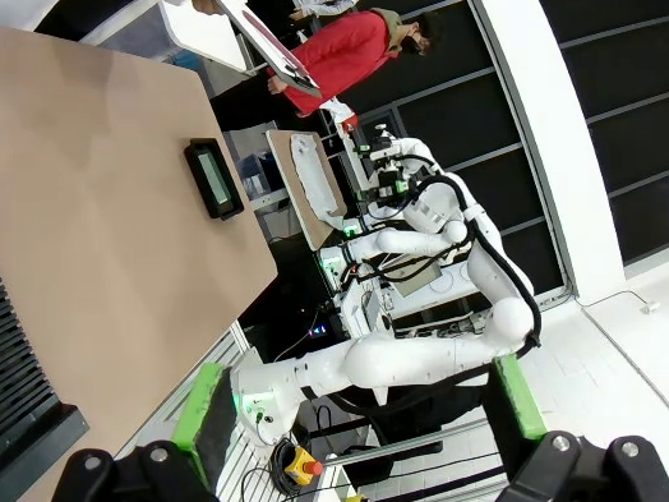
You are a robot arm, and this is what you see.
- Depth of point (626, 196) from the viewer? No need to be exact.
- 15 ft
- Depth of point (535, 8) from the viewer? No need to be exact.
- 13 ft
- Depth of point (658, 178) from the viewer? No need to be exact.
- 15 ft
